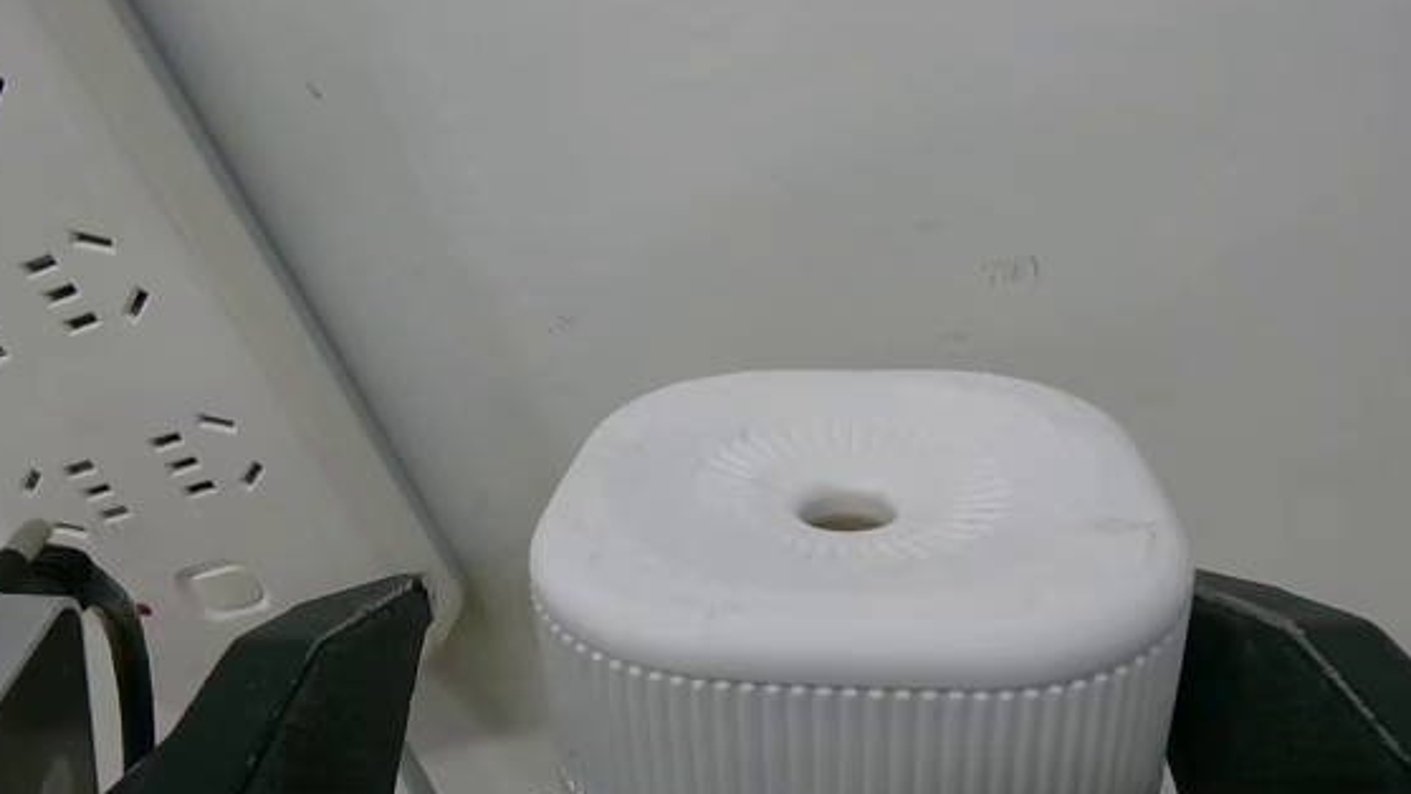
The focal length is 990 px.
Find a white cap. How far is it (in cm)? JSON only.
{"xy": [861, 613], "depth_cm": 7.1}
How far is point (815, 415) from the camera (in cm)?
10.5
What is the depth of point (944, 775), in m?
0.072
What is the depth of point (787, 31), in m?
0.181
